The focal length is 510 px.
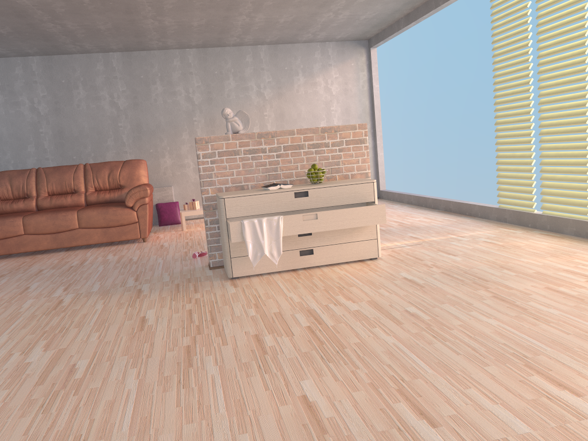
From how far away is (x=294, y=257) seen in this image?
376 cm

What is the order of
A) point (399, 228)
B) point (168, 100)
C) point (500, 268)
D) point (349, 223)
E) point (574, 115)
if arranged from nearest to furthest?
point (500, 268), point (349, 223), point (574, 115), point (399, 228), point (168, 100)

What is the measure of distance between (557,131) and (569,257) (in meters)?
1.27

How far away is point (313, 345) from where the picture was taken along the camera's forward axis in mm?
2314

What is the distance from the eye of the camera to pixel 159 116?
736cm

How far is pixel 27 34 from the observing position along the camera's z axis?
5.81 metres

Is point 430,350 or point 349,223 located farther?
point 349,223

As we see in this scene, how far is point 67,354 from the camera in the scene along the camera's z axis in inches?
98.0

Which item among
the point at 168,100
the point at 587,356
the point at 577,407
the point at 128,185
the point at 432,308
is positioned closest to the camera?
the point at 577,407

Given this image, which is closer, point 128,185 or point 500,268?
point 500,268

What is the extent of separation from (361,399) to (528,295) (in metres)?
1.42

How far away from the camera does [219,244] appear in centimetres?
409

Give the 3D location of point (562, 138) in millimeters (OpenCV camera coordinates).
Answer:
(2193, -673, 4159)

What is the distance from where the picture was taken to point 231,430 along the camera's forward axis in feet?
5.45

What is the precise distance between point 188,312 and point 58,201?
390cm

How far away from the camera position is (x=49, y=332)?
2.87 meters

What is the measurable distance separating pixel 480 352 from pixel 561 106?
9.44 ft

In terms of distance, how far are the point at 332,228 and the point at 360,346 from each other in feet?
4.62

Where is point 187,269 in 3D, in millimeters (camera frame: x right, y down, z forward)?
(-874, 403, 4180)

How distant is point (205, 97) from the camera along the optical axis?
7.47 metres

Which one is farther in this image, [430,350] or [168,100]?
[168,100]

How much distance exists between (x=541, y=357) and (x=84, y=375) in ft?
6.24

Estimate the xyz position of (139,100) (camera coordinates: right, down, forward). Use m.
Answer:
(-2.21, -1.71, 7.28)
